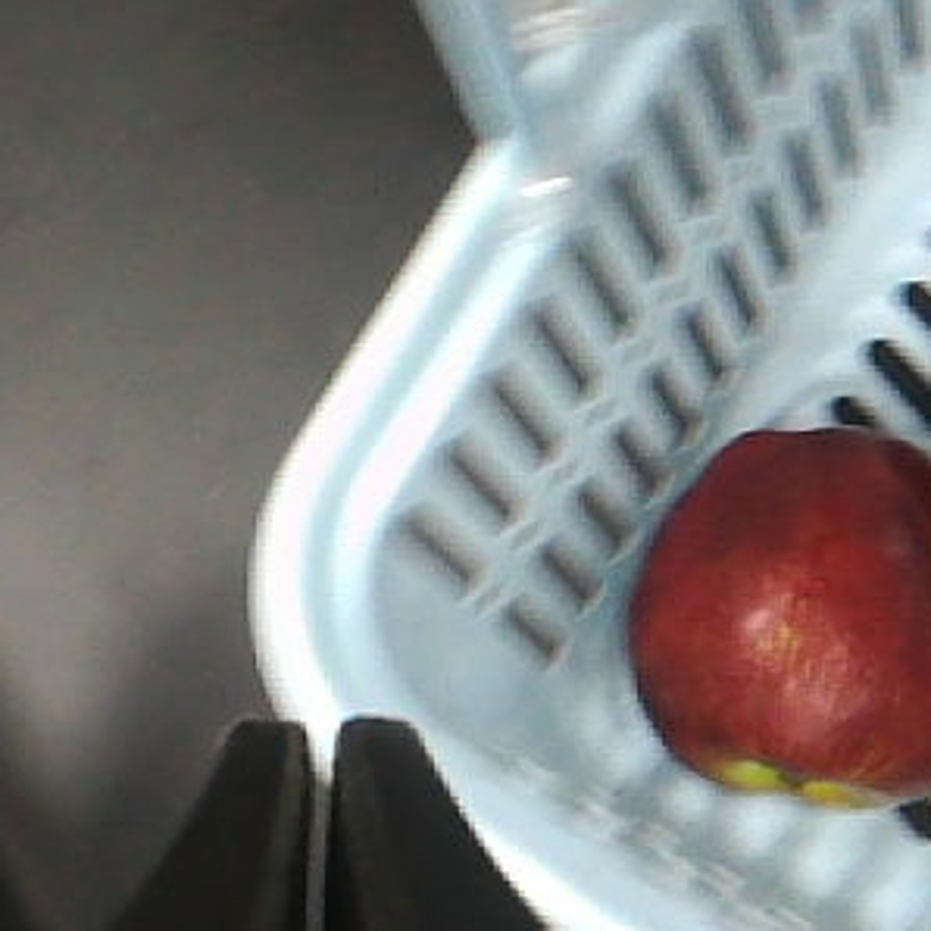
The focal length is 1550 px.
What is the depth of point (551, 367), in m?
0.311
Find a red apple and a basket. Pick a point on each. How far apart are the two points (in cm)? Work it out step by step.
Red apple: at (813, 607), depth: about 33.2 cm
Basket: at (795, 60), depth: about 33.7 cm
Gap across the image: about 11.7 cm
Depth gap = 33.7 - 33.2 = 0.5 cm
Total distance = sqrt(gap across the image^2 + depth gap^2) = sqrt(11.7^2 + 0.5^2) = 11.7 cm
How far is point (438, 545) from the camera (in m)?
0.305
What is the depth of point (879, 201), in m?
0.409
